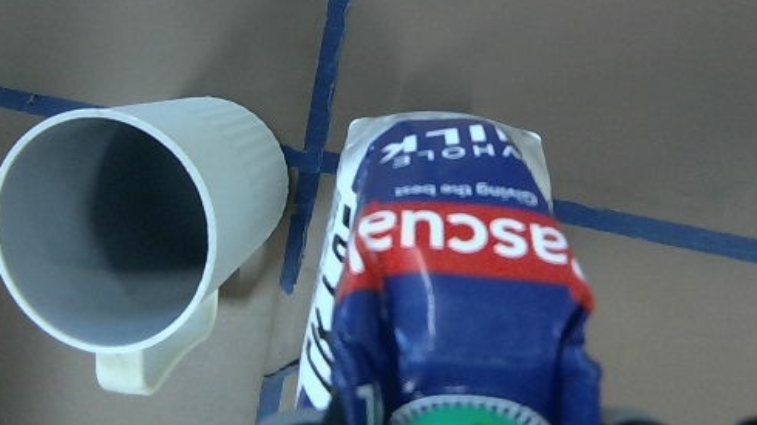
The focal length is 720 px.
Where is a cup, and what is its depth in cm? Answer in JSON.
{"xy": [130, 209], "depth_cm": 31.8}
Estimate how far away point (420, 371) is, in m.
0.119
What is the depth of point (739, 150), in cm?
29.5
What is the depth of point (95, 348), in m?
0.244
